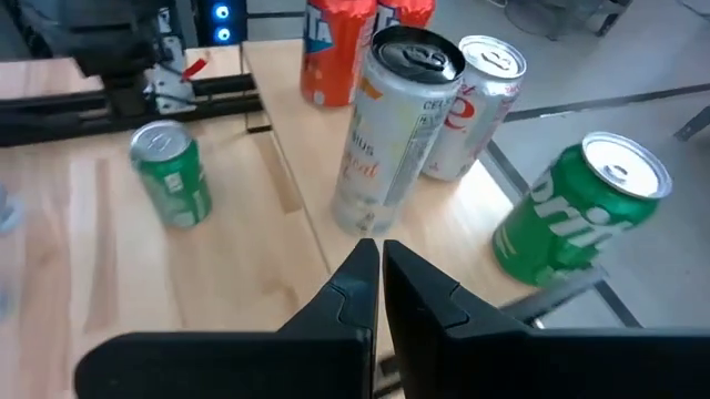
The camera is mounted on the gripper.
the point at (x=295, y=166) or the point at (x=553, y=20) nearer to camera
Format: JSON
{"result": "point at (x=295, y=166)"}
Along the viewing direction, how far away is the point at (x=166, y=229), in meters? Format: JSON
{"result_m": 0.4}
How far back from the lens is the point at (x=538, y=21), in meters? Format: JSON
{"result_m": 3.0}
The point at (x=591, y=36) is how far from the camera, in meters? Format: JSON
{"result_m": 3.0}
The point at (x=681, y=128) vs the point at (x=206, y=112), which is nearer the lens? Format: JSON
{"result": "point at (x=206, y=112)"}
